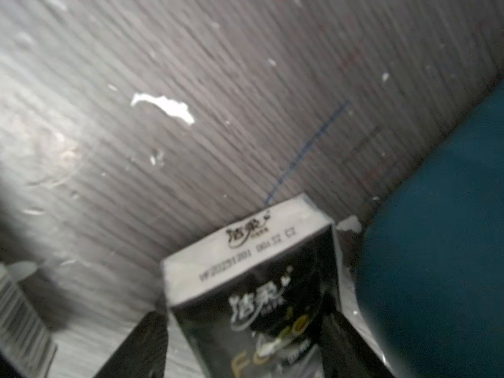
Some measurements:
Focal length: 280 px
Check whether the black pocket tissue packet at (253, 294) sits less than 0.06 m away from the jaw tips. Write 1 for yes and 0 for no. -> 1
